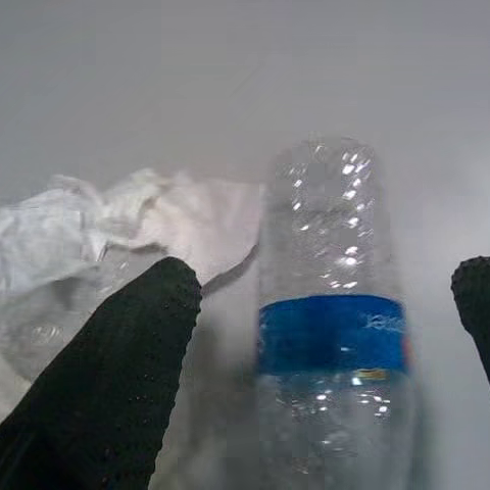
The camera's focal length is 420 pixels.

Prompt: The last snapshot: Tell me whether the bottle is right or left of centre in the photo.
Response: Right.

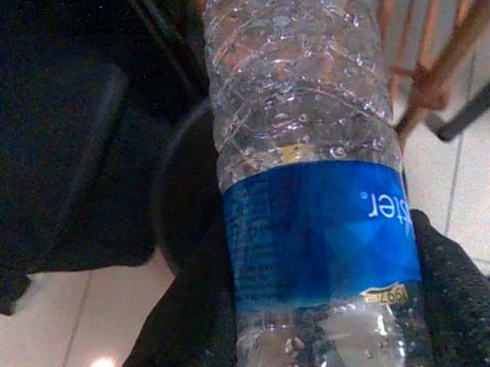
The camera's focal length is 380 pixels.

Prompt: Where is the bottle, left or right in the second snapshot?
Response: Right.

